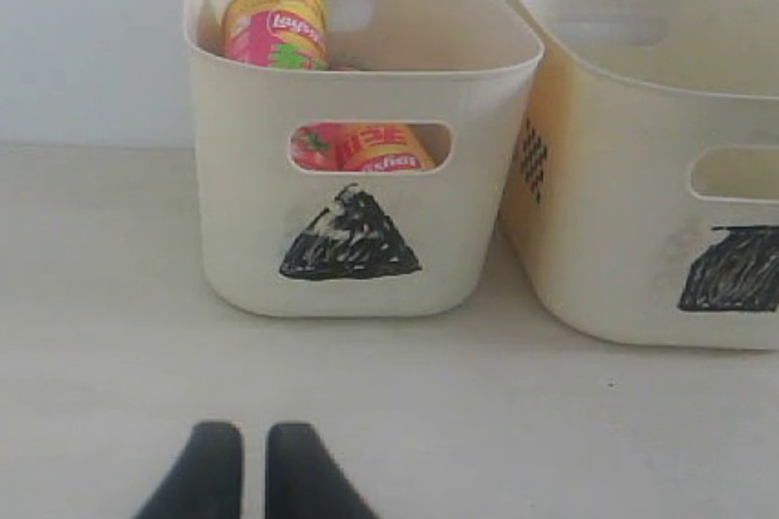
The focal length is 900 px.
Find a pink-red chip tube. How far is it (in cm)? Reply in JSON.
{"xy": [275, 21], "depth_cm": 56.1}
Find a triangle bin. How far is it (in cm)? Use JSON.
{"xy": [352, 234], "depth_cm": 45.4}
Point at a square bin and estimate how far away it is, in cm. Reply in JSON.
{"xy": [748, 267], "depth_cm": 44.4}
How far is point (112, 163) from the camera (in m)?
0.66
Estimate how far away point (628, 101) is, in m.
0.41
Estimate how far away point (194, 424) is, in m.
0.41
